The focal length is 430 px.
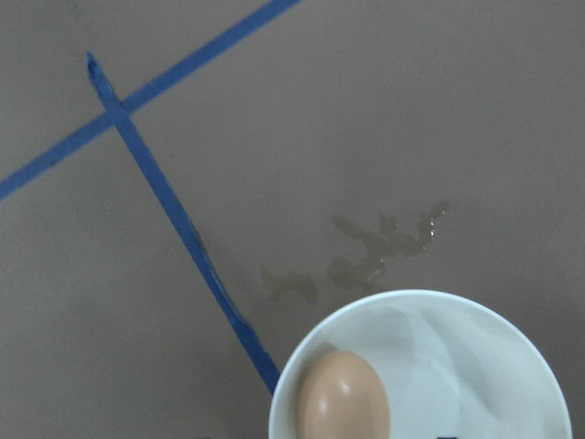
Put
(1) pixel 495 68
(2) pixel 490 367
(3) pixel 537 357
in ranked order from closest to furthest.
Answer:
(3) pixel 537 357 → (2) pixel 490 367 → (1) pixel 495 68

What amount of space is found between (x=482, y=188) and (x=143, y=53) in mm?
205

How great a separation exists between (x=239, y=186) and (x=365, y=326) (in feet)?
0.33

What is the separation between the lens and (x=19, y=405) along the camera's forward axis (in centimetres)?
24.5

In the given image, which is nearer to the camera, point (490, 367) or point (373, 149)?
point (490, 367)

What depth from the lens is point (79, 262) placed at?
0.806 ft

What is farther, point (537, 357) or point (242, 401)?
point (242, 401)

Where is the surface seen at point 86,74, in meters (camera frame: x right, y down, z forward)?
(-0.122, -0.087, 0.250)

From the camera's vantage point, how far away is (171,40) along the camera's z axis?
246 mm

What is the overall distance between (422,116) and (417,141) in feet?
0.04

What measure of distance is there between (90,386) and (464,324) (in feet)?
0.68

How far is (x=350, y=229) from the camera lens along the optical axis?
0.23 metres

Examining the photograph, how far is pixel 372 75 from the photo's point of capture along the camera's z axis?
0.23m

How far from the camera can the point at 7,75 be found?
0.26 meters

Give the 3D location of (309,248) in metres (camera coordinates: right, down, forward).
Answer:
(0.009, 0.014, 0.232)

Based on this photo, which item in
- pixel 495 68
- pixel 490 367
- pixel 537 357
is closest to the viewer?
pixel 537 357

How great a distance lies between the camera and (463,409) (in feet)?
0.71

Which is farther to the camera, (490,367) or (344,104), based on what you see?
(344,104)

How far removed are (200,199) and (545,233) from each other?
18.5 centimetres

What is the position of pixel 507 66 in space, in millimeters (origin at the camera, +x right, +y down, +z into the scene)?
(114, -83, 225)

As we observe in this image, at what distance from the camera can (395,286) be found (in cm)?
22.7

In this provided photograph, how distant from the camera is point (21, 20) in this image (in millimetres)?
257

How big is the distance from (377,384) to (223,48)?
20.0cm
